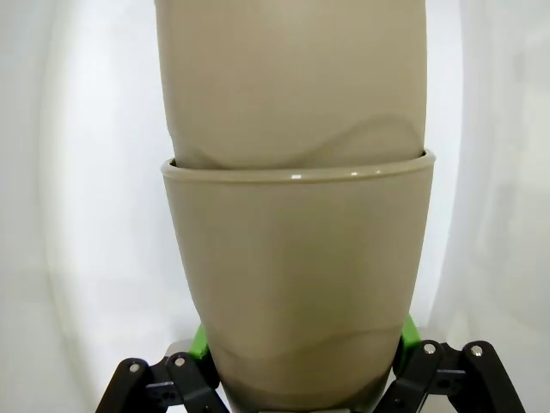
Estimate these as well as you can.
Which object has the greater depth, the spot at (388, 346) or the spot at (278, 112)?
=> the spot at (388, 346)
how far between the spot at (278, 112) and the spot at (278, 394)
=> ~3.2 inches
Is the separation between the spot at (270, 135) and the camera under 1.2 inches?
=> nope
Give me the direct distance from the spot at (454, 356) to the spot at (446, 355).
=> ~0.1 inches
